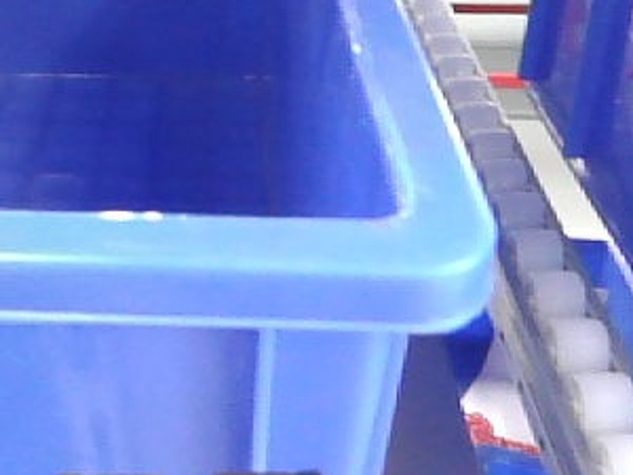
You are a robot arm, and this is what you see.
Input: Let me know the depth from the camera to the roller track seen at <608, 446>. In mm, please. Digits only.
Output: 410
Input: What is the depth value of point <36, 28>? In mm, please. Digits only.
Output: 630
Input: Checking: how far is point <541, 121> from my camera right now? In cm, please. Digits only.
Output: 67.9
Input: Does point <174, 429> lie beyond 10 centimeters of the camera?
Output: Yes.
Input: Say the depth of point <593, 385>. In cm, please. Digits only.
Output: 43.8
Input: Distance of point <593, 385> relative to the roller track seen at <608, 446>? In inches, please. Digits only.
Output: 1.3
